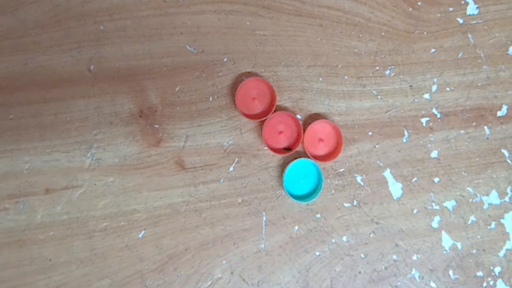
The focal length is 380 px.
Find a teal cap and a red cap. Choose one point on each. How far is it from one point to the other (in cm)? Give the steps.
Teal cap: at (303, 179), depth ≈ 24.6 cm
Red cap: at (281, 133), depth ≈ 24.7 cm
Difference across the image ≈ 3.2 cm
Depth difference = 24.7 - 24.6 = 0.1 cm
Straight-line distance = √(difference across the image² + depth difference²) = √(3.2² + 0.1²) = 3.2 cm
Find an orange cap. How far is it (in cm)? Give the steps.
Location: (322, 140)
Edge pixels: (323, 119), (323, 161)
Size in the image = 161 - 119 = 42 px
Actual size ≈ 2.7 cm
Depth = focal length · actual size / size in the image = 380 · 2.7 / 42 = 24.4 cm
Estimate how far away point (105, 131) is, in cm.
23.2
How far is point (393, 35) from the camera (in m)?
0.27
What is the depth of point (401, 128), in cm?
26.6
